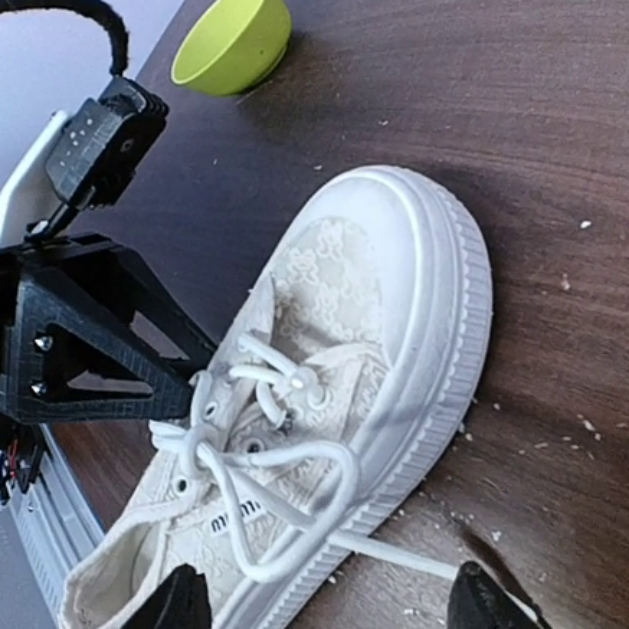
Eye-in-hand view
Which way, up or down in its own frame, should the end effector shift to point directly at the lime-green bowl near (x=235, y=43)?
up

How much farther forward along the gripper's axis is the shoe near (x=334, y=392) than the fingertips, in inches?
approx. 3.0 in

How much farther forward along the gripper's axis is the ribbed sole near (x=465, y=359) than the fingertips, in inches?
approx. 3.3 in

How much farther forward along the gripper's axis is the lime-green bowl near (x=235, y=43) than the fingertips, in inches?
approx. 11.4 in

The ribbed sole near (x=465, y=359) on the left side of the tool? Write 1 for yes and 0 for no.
0

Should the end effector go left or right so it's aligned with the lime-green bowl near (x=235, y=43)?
left

